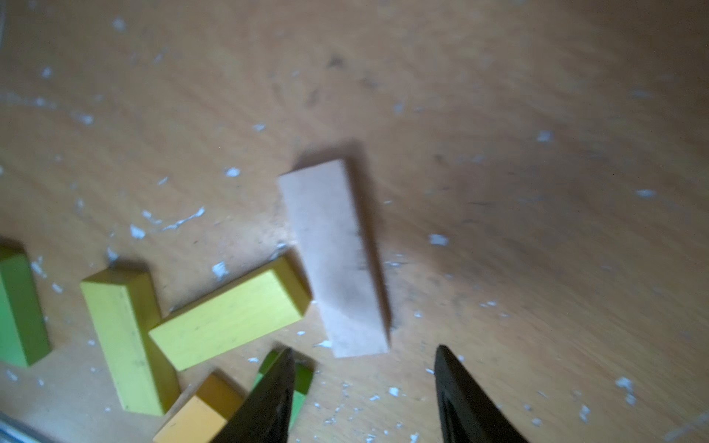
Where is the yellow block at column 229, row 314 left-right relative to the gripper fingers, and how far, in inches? 2.5 to the left
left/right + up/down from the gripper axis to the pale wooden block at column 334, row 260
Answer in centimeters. 1.0 to the left, 2.4 up
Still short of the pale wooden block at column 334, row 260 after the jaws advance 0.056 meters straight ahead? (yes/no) No
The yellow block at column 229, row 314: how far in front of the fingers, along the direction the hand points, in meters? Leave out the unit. 0.029
